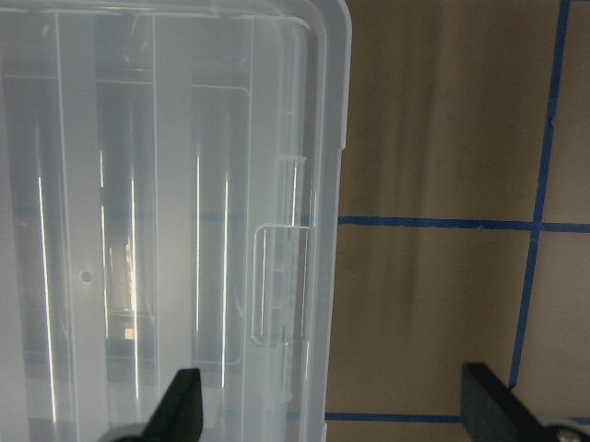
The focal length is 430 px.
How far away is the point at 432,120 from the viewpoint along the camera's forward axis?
1.492 ft

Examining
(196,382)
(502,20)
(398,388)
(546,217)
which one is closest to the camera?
(196,382)

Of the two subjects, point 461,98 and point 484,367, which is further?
point 461,98

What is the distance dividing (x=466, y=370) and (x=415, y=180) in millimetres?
346

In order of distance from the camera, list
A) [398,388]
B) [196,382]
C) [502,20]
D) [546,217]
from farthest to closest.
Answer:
1. [398,388]
2. [546,217]
3. [502,20]
4. [196,382]

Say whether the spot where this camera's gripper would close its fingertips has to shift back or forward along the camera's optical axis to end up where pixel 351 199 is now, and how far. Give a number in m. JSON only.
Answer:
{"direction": "forward", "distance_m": 0.310}

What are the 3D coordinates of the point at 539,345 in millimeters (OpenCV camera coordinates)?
(285, 147, 502)

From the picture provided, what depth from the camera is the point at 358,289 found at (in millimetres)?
490

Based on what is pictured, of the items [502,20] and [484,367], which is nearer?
[484,367]

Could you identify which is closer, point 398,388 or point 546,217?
point 546,217

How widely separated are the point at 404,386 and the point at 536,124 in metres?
0.331

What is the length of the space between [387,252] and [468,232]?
9.2 centimetres

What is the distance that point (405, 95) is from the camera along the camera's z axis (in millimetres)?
450

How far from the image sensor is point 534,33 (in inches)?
17.25

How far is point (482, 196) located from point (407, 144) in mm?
103

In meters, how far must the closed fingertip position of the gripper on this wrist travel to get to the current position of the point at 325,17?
0.212

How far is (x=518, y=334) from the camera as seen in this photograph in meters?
0.500

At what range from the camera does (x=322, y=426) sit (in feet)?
1.025

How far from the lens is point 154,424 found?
112 mm

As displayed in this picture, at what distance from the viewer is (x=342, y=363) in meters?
0.506

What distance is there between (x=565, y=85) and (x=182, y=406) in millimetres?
493

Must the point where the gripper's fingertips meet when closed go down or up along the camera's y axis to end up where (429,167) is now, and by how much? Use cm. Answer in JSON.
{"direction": "up", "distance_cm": 11.6}

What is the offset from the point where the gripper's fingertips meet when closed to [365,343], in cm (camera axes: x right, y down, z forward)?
(6.8, 8.5, 34.2)

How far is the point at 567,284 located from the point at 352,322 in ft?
0.816

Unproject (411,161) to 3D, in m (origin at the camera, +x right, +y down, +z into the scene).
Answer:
(0.124, -0.064, 0.463)

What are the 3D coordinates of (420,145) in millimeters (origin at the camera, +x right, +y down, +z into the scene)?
(133, -81, 460)

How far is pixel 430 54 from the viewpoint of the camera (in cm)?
44.2
